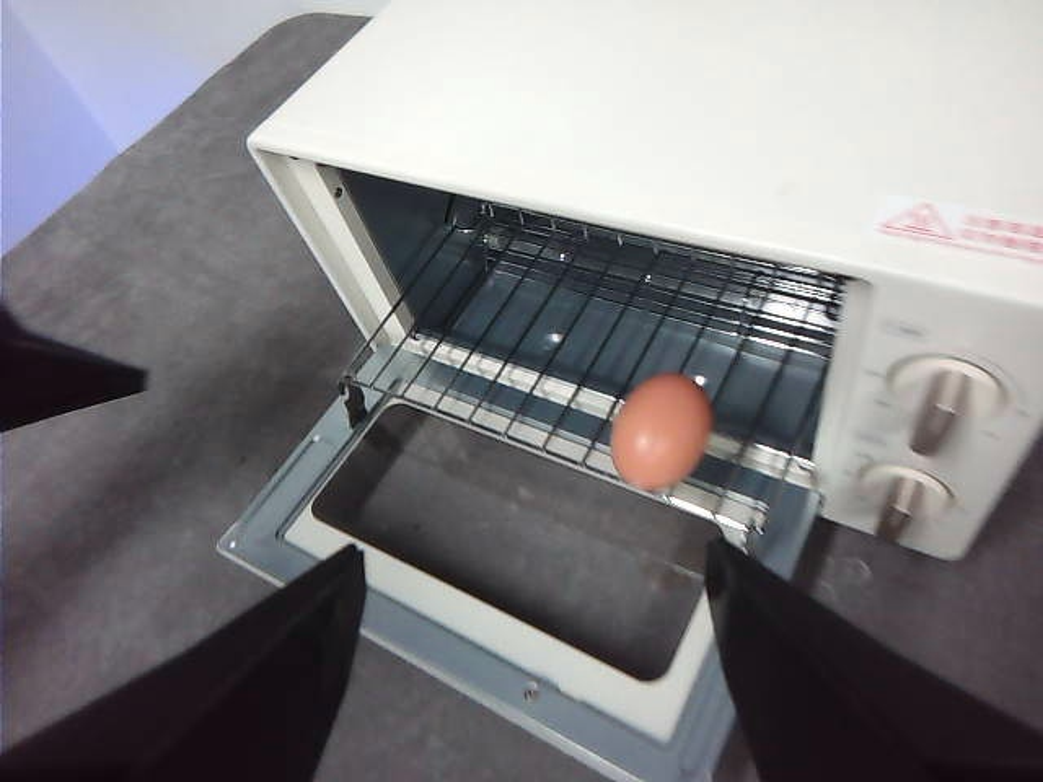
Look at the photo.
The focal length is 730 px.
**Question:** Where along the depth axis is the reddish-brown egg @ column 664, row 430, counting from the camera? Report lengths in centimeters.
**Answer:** 34.1

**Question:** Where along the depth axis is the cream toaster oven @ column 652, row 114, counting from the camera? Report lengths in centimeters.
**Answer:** 30.4

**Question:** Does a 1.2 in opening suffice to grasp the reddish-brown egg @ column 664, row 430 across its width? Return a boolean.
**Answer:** false

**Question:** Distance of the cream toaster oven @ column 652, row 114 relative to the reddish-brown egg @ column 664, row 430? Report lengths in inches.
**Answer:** 5.4

